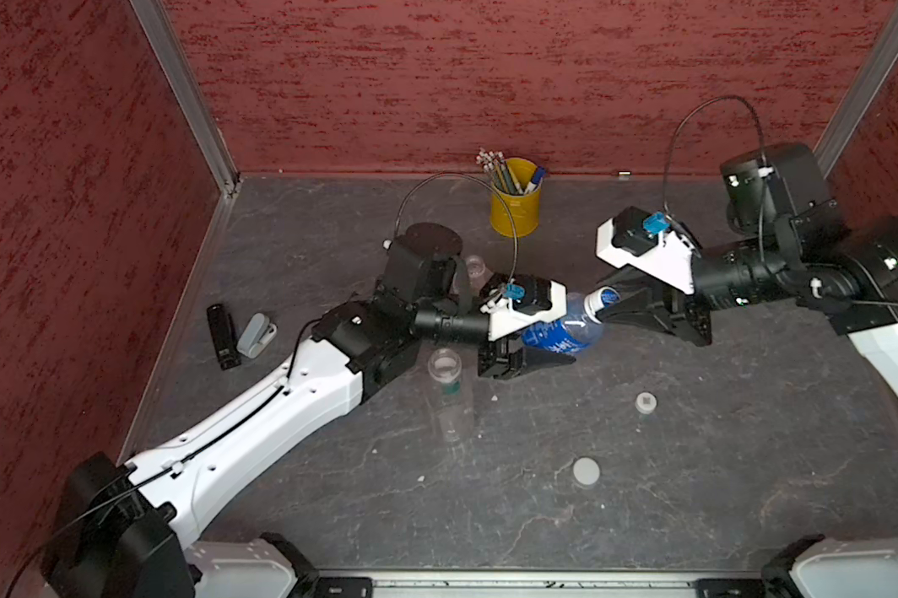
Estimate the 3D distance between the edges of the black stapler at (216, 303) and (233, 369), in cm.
11.2
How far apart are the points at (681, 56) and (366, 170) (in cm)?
64.5
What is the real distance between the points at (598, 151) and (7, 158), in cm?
93.4
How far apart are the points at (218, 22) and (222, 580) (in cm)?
83.9
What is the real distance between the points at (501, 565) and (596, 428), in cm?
23.4
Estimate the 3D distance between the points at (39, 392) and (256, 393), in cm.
45.9
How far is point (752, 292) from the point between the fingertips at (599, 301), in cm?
15.1
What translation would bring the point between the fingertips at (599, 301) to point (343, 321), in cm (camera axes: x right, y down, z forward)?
-24.7, 1.3, -5.1
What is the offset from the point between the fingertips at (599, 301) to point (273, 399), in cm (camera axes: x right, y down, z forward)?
-28.4, 6.5, -12.6
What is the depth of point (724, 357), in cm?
98.8
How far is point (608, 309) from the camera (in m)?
0.589
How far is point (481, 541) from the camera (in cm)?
81.1
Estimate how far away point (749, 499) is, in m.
0.849
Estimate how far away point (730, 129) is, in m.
1.175
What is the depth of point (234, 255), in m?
1.127
